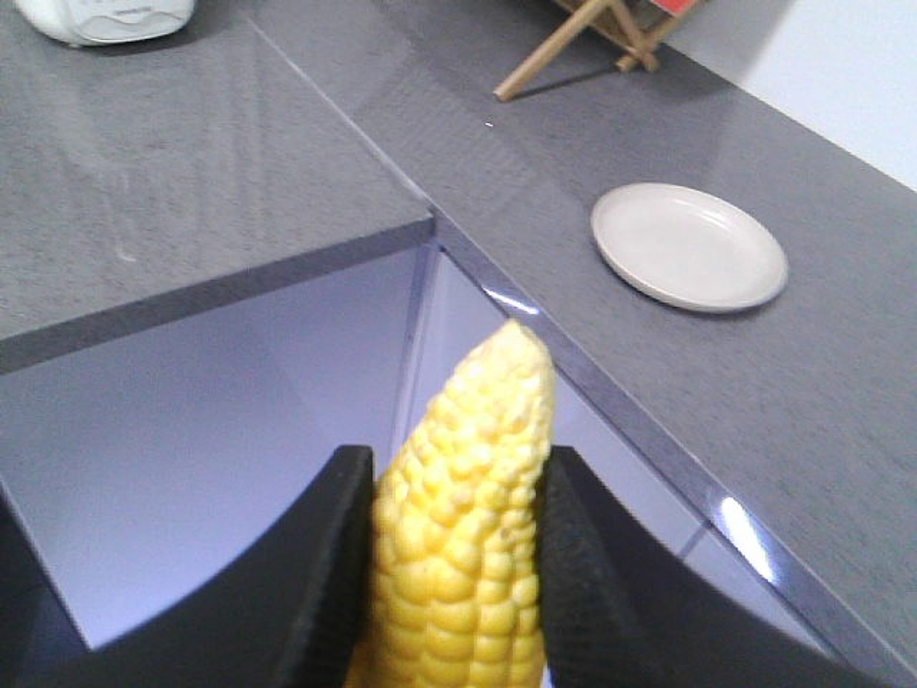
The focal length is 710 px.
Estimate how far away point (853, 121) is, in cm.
97.5
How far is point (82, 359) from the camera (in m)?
0.628
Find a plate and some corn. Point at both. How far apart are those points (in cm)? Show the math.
Plate: pixel (677, 242), depth: about 77.3 cm
Corn: pixel (453, 579), depth: about 9.4 cm
Offset in the image plane: about 26.8 cm
Depth offset = 77.3 - 9.4 = 67.9 cm
Total distance = sqrt(offset in the image plane^2 + depth offset^2) = sqrt(26.8^2 + 67.9^2) = 73.0 cm
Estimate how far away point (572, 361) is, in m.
0.665
